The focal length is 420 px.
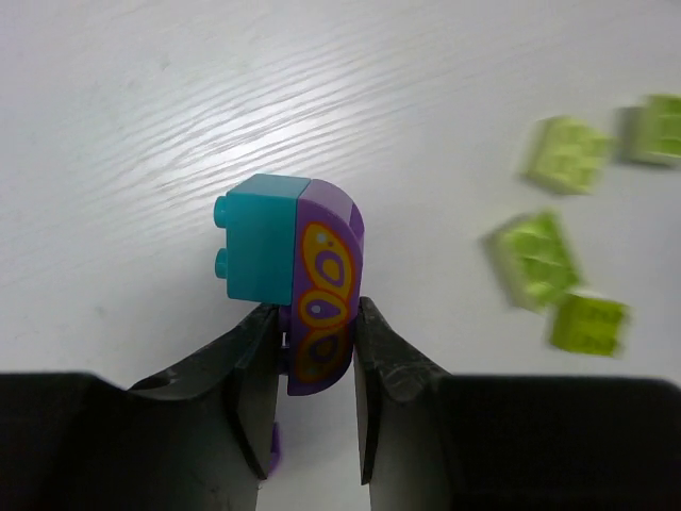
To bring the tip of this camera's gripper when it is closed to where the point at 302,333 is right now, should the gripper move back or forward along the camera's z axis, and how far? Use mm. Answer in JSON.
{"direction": "back", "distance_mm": 25}

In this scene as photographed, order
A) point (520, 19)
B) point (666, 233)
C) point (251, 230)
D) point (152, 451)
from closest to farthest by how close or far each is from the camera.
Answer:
point (152, 451)
point (251, 230)
point (520, 19)
point (666, 233)

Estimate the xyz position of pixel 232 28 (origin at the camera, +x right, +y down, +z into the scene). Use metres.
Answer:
(-0.048, -0.111, 0.199)

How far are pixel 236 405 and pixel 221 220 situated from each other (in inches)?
2.24

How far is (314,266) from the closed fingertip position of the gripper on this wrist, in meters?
0.036

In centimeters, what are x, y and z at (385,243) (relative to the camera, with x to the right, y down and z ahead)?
(2.8, -0.9, 22.4)

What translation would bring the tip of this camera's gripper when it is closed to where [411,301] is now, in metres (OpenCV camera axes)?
(0.049, 0.006, 0.081)

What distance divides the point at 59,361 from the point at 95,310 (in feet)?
0.100

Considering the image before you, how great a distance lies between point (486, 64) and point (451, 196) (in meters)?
0.073

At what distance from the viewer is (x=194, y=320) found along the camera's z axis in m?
0.210

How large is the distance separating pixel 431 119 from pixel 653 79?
14.1cm

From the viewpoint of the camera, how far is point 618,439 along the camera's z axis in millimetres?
31

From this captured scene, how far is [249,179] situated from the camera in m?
0.129

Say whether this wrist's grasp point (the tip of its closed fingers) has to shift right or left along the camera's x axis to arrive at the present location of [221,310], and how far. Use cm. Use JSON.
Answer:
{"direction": "left", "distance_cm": 5.1}

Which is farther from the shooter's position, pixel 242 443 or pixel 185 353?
pixel 185 353

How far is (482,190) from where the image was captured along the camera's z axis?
23.1cm

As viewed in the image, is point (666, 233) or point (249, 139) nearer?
point (249, 139)

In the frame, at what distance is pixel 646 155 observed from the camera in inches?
9.01

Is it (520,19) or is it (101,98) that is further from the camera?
(520,19)

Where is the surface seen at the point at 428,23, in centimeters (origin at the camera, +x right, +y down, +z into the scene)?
(5.0, -12.2, 21.5)

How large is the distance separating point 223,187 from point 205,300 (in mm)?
57

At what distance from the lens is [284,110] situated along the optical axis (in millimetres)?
207

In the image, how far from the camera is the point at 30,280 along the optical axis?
0.194 metres

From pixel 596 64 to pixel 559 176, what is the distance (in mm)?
76

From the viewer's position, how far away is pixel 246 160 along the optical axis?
0.206m

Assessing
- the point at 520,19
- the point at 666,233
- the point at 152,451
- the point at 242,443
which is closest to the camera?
the point at 152,451

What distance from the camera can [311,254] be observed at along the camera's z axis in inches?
4.54
